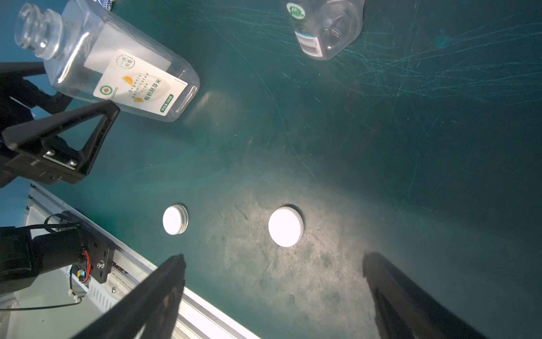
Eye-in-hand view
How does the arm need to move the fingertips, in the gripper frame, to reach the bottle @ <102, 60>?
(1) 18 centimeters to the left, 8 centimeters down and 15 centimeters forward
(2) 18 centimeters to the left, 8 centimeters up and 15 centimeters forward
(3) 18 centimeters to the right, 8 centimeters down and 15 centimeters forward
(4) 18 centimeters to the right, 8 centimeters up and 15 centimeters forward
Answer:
2
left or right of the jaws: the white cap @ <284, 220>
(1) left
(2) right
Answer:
2
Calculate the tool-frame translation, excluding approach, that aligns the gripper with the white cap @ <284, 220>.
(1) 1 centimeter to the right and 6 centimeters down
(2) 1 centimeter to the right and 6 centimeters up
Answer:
1
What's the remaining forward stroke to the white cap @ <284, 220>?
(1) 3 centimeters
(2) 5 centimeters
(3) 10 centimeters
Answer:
3
